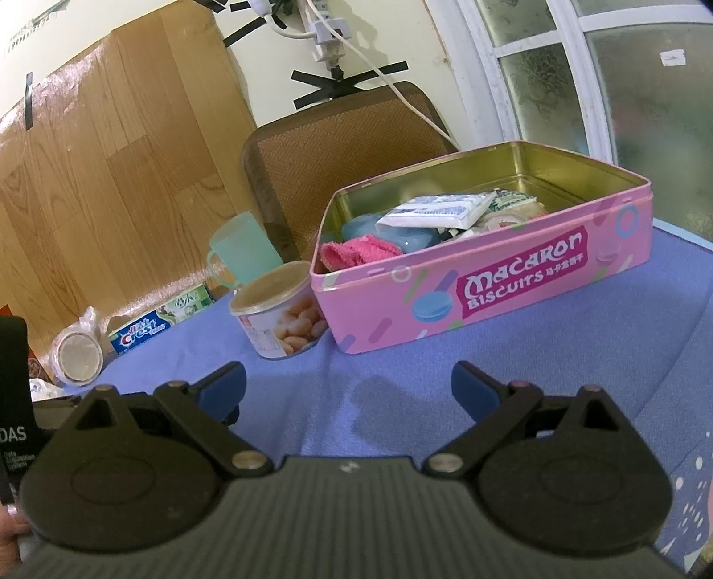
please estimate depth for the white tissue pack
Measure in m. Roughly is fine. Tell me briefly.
Estimated at 0.30 meters.
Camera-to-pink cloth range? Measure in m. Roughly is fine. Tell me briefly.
Close to 0.29 meters.
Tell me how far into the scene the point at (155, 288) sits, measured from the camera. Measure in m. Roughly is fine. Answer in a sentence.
Its depth is about 0.53 meters.
